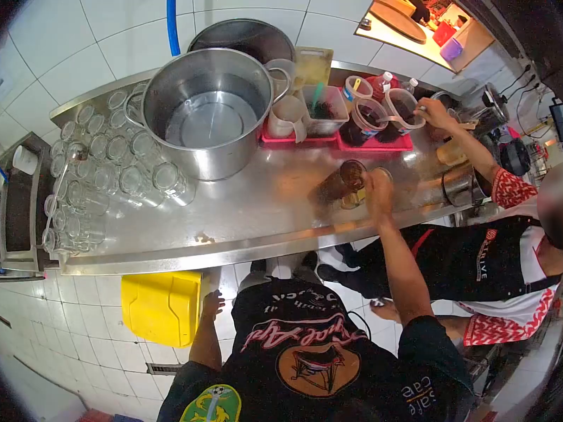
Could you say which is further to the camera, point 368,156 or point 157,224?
point 368,156

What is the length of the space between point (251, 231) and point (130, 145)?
16.84 inches

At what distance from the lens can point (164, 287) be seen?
780mm

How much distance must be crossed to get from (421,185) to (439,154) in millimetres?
225

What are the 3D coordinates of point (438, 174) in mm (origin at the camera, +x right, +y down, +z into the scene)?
(723, -165, 799)

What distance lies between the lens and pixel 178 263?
57.2cm

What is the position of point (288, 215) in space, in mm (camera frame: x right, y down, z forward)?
(33, 22, 1046)

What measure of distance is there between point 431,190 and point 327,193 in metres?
0.519

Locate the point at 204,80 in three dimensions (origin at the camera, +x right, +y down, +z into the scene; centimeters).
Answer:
(-22.8, -38.0, 52.0)

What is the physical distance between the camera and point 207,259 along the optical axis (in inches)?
23.13

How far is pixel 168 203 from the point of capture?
594mm

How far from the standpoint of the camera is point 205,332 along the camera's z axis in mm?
552

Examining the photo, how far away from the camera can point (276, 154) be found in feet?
2.694

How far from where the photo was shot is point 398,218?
760 millimetres

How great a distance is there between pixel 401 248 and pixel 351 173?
0.232 m

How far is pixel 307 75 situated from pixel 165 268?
0.754 m

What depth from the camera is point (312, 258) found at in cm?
147.1

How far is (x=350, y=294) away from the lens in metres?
1.407

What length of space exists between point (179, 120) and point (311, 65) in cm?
46.2
